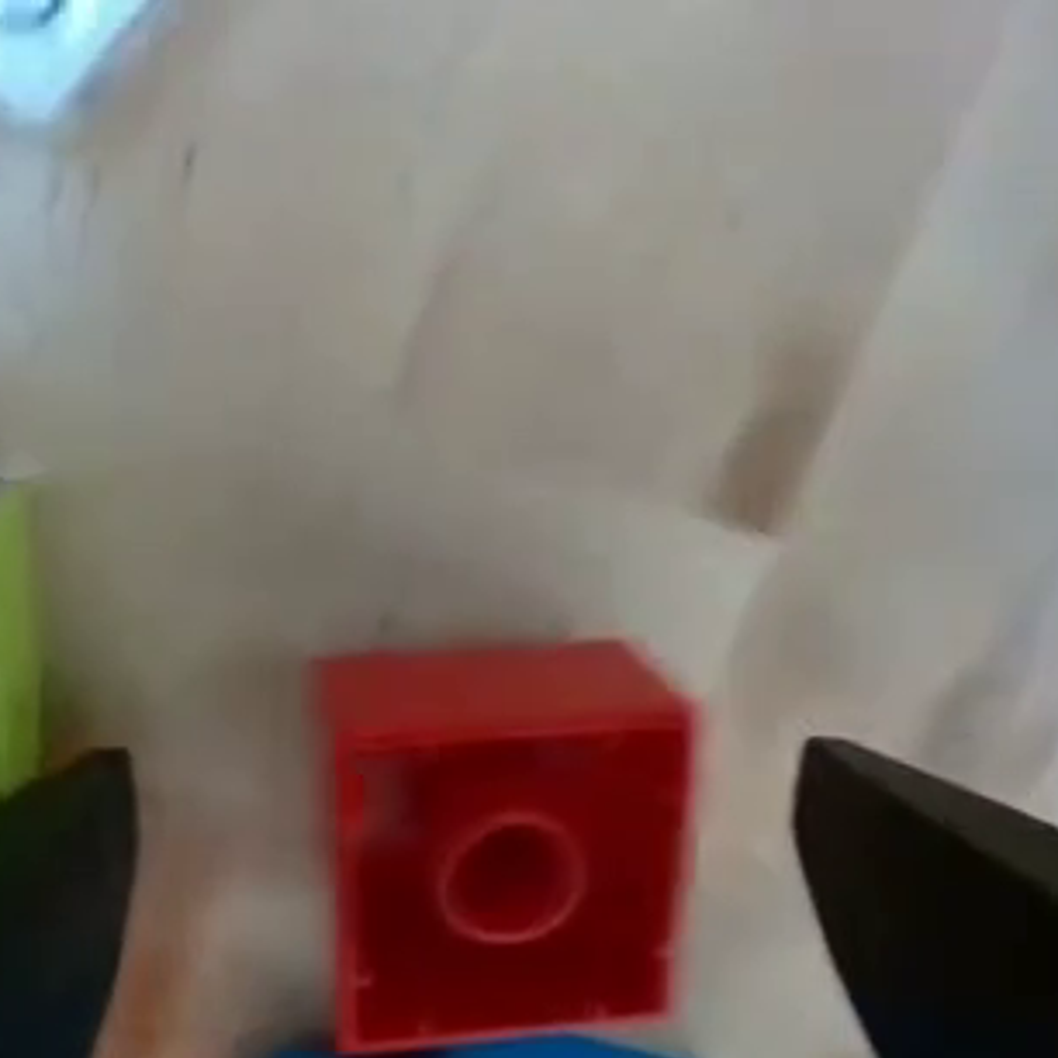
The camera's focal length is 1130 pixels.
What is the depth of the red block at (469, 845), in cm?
10.0
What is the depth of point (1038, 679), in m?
0.13
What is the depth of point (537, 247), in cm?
10.6
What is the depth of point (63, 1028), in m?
0.09
